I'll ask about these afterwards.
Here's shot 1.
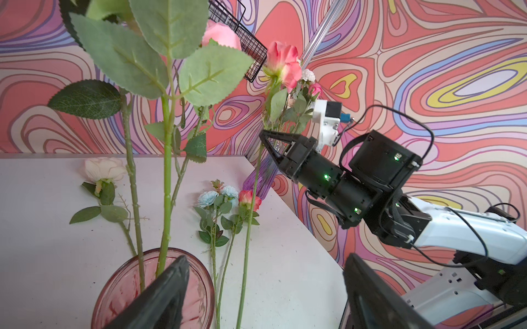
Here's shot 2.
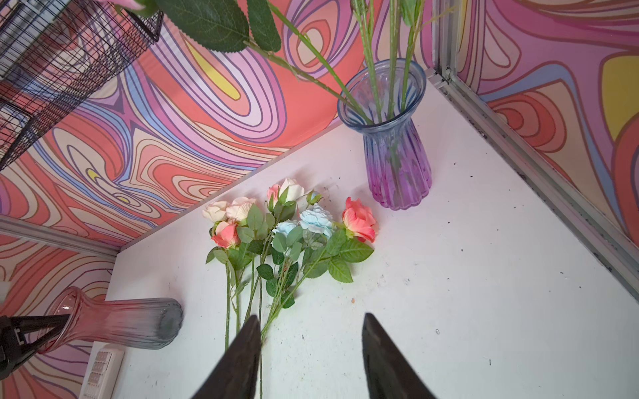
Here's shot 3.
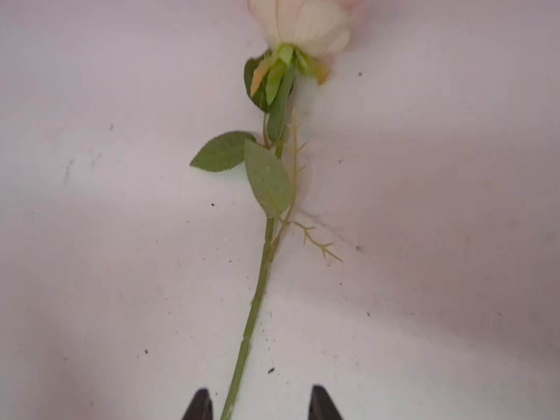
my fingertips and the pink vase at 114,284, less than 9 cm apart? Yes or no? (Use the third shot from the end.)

No

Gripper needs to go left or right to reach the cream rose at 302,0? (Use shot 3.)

right

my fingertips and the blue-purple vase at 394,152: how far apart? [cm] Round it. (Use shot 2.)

27

